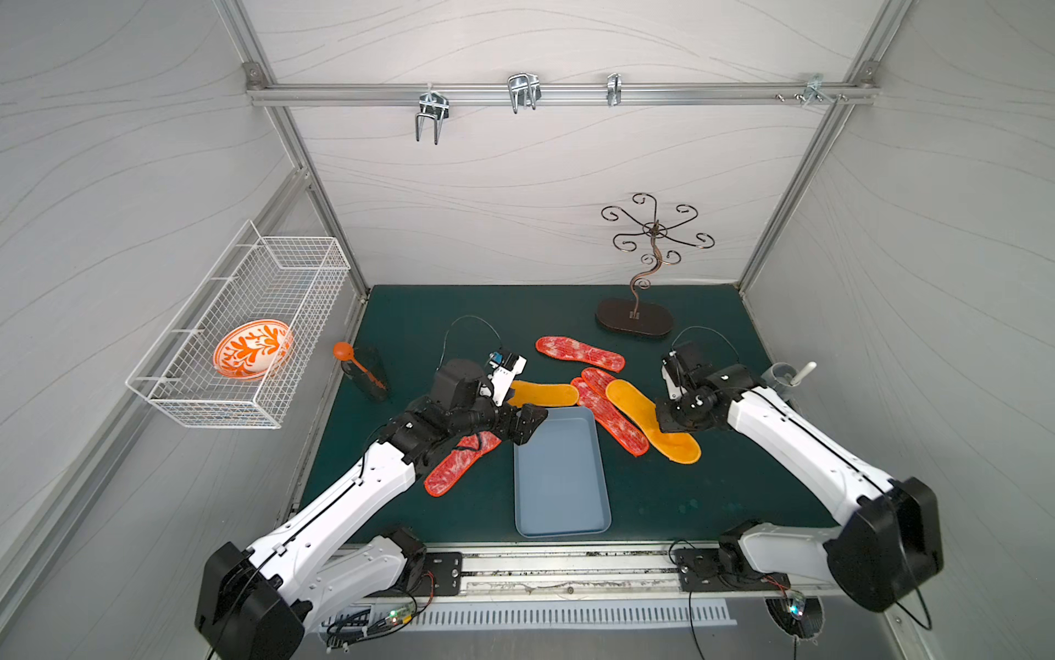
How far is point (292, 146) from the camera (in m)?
0.899
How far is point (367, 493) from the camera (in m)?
0.481
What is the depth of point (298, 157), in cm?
91.8
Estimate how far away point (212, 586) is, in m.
0.397
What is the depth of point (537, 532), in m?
0.786
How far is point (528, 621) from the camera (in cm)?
71.4
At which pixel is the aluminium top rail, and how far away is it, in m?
(258, 95), 0.790 m
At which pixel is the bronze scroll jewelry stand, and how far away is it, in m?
(625, 314), 1.154 m
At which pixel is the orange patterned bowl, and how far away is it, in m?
(251, 350), 0.675 m
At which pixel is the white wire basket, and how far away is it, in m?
(237, 356), 0.658 m
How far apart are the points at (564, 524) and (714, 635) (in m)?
0.309
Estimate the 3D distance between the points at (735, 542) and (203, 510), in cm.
88.8
